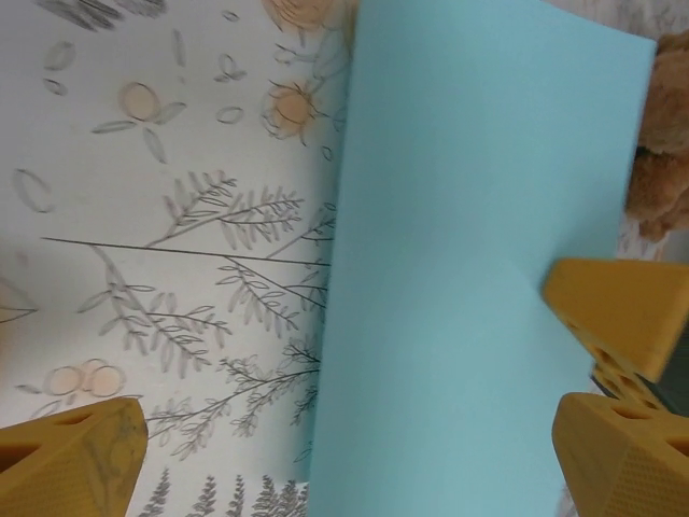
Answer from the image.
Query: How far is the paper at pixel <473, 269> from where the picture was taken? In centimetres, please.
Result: 13.9 cm.
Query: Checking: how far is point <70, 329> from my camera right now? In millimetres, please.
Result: 110 mm.
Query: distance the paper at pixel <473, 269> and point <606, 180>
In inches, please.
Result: 2.2 in.
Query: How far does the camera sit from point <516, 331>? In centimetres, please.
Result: 14.5 cm.
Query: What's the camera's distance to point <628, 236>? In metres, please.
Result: 0.452 m.
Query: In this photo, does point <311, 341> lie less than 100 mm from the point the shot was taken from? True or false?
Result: False.
